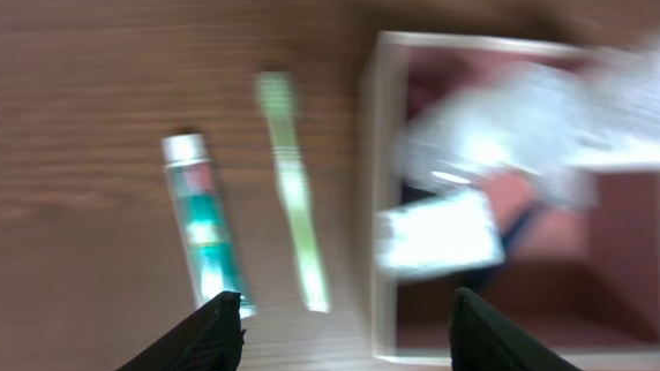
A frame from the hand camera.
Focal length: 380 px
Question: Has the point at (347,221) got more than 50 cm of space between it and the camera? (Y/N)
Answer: N

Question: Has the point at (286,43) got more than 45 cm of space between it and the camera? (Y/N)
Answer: N

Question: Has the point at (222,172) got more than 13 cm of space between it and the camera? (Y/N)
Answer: Y

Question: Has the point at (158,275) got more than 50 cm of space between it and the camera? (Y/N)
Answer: N

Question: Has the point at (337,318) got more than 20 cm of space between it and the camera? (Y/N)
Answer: Y

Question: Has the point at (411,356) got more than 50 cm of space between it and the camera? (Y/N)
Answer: N

